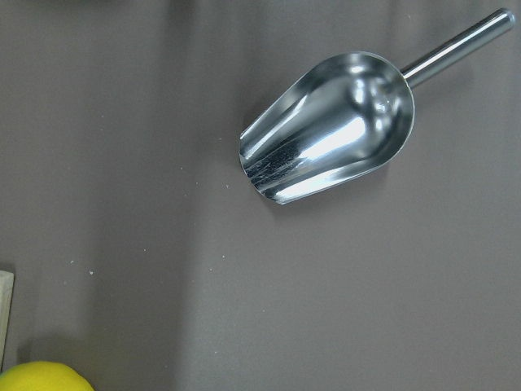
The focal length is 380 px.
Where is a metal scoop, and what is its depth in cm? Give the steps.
Pixel: (326, 151)
Edge pixels: (342, 55), (410, 132)
Apparent span = sqrt((410 - 342)^2 + (132 - 55)^2) = 103 px
Actual span: about 8.2 cm
Distance from the camera = focal length * actual span / apparent span = 380 * 8.2 / 103 = 30.3 cm
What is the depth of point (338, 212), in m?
0.34
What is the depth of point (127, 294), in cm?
33.8
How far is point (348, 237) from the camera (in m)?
0.34
